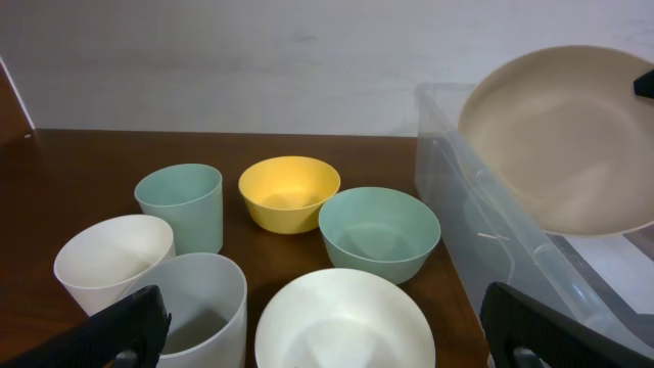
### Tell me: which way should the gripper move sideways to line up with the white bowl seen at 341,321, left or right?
right

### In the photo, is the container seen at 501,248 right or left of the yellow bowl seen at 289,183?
right

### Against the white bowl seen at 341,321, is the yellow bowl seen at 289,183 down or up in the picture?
up

